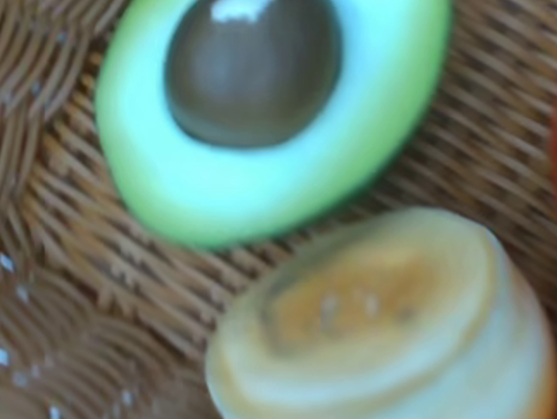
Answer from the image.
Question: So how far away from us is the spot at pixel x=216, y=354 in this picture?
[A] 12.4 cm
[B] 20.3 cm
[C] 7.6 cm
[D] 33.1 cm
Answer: B

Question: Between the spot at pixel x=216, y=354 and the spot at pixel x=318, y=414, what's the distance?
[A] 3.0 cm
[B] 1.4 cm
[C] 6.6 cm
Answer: A

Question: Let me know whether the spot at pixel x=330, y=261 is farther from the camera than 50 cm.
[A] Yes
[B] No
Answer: B

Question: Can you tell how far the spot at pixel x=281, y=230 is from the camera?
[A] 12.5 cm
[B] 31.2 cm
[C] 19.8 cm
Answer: C

